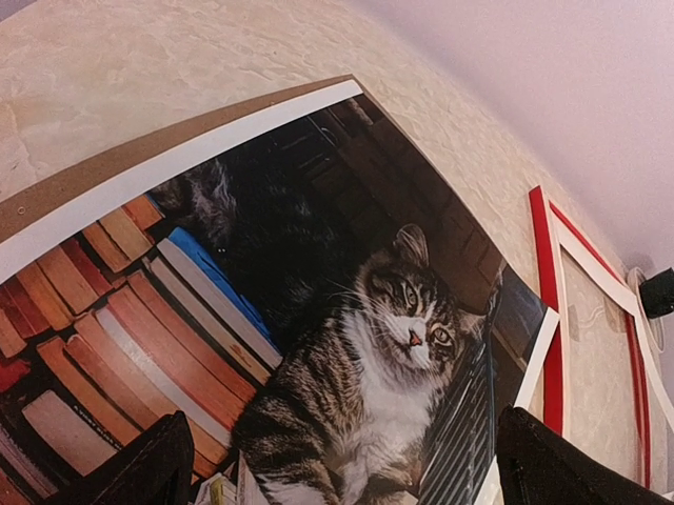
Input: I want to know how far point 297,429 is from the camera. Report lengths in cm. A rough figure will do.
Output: 16 centimetres
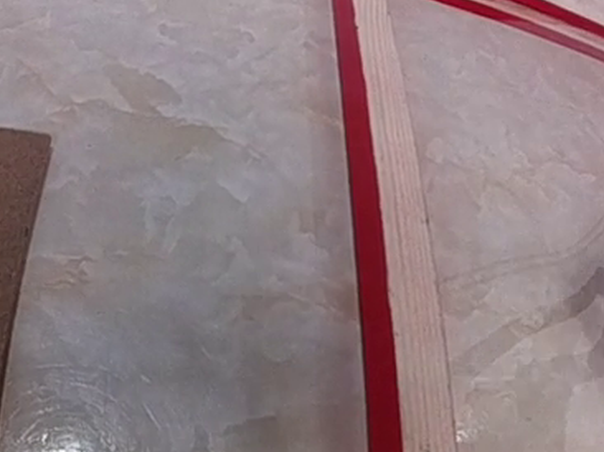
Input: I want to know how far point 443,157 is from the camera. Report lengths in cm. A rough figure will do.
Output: 21 centimetres
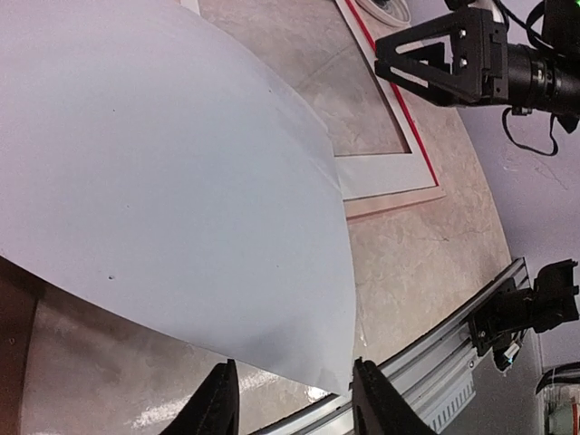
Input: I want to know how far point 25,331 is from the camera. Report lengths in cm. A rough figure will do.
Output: 15 centimetres
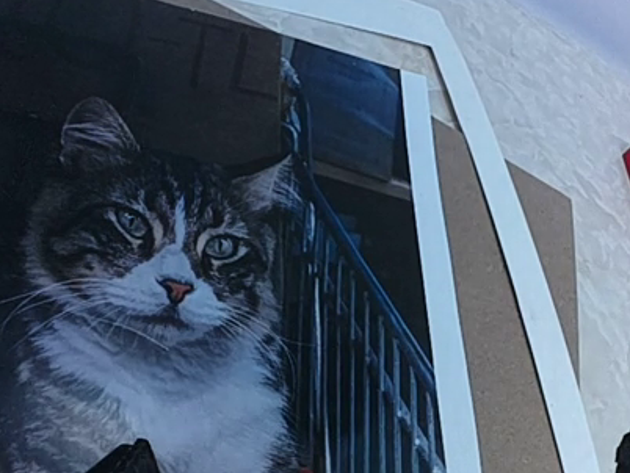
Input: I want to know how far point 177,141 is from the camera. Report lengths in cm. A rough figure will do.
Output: 22 centimetres
